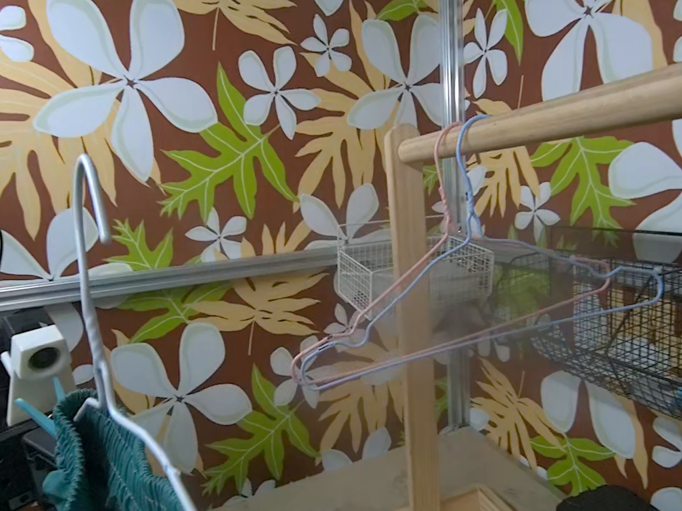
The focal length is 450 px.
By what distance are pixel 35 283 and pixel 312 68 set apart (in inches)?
22.23

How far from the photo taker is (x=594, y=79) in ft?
2.118

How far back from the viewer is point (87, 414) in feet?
1.056

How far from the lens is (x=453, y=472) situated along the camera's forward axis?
827 mm

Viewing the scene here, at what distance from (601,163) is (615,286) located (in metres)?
0.168

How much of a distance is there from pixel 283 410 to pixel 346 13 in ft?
2.347

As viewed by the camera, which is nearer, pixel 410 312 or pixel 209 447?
pixel 410 312

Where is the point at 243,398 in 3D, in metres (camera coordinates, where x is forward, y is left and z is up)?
(0.858, 0.187, -0.259)

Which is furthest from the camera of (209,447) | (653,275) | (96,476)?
(209,447)

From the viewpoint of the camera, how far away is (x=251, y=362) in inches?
33.69

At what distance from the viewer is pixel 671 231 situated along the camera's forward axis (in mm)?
565

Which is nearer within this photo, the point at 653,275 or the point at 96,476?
the point at 96,476

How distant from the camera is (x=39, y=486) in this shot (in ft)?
1.150

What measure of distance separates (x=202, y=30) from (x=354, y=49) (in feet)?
0.892

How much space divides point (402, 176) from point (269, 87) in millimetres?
357

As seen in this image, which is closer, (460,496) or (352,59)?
(460,496)

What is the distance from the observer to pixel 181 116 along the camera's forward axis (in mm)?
765

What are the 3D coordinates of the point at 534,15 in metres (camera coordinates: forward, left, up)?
(0.739, -0.314, 0.357)

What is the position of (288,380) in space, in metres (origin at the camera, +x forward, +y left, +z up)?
(0.889, 0.103, -0.235)

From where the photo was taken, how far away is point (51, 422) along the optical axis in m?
0.350

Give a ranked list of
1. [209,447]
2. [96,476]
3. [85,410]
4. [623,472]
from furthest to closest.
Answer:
1. [209,447]
2. [623,472]
3. [85,410]
4. [96,476]

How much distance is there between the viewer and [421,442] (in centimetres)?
63.5

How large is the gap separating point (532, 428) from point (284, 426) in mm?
492
